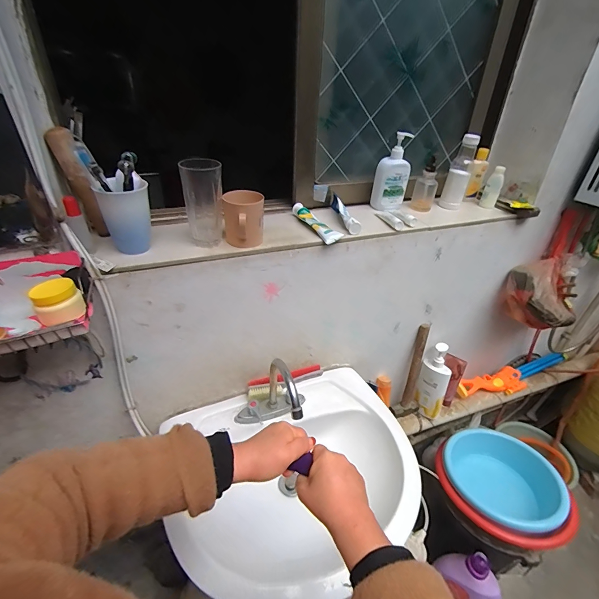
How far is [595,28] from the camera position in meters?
0.786

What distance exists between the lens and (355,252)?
31.24 inches

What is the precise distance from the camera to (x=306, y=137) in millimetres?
817

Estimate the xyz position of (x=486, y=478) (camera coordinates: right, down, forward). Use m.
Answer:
(0.630, 0.602, 1.125)

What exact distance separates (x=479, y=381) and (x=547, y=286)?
17.34 inches

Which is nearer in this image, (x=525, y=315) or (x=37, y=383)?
(x=37, y=383)

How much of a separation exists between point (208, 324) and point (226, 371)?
14.5 cm

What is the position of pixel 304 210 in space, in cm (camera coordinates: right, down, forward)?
(1.3, -21.8, 81.6)

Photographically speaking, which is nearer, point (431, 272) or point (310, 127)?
point (310, 127)

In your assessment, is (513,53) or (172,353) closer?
(172,353)

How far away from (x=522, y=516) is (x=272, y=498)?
2.582 feet

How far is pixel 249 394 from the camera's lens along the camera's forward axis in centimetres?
82.7

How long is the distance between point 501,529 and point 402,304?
0.737 meters

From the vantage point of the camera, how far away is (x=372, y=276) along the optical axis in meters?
0.854

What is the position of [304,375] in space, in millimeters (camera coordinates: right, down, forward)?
(15, 207, 914)

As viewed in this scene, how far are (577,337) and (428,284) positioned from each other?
0.979 metres

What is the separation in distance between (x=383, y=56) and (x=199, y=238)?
2.080ft

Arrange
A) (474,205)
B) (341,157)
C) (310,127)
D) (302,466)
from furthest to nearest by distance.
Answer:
(474,205) > (341,157) > (310,127) > (302,466)

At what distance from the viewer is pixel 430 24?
82.0 cm

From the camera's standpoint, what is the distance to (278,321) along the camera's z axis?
0.796 meters

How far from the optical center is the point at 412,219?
82.8cm

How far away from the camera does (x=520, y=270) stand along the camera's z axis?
105.5 cm

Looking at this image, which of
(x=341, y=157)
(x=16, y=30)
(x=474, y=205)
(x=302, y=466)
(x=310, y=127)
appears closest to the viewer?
(x=302, y=466)
